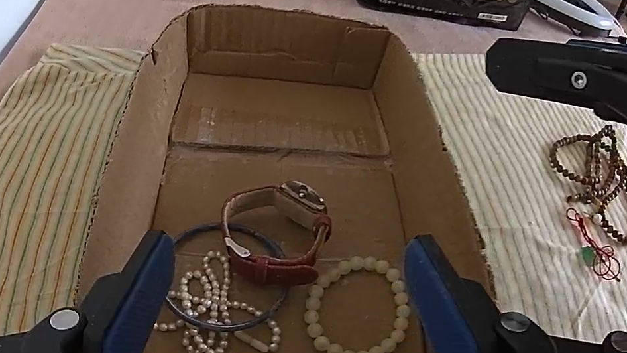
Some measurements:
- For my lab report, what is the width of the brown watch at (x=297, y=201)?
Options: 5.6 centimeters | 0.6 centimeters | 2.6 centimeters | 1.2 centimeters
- 5.6 centimeters
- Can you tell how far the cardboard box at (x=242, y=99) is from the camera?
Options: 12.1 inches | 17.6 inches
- 12.1 inches
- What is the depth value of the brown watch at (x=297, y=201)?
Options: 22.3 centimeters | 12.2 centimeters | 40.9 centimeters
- 22.3 centimeters
